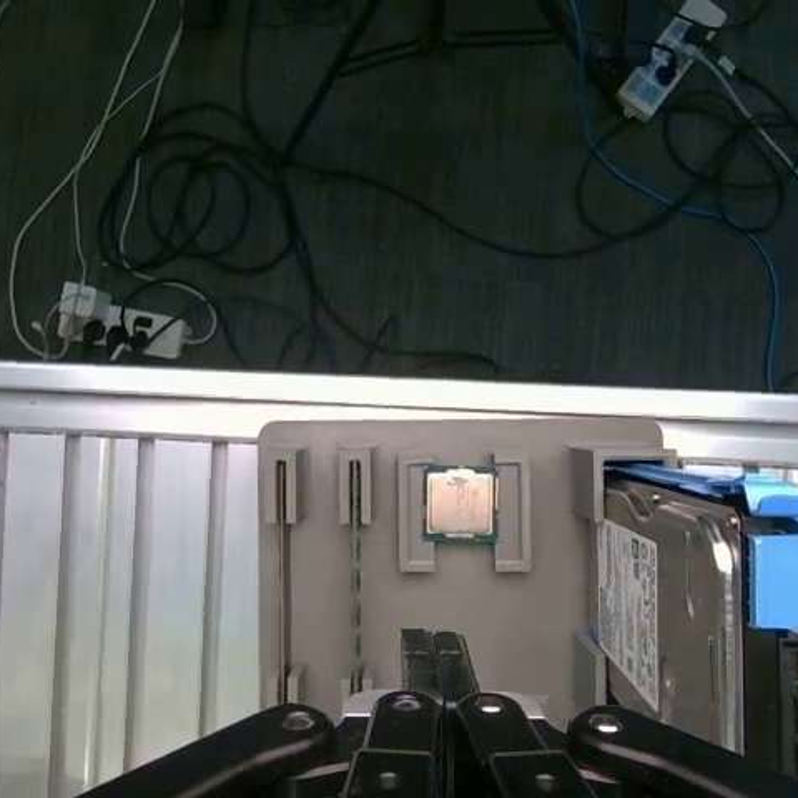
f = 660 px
* **grip width for the small square silver processor chip at x=461, y=491:** 3.6cm
* **the small square silver processor chip at x=461, y=491 depth (from camera):** 32.2cm
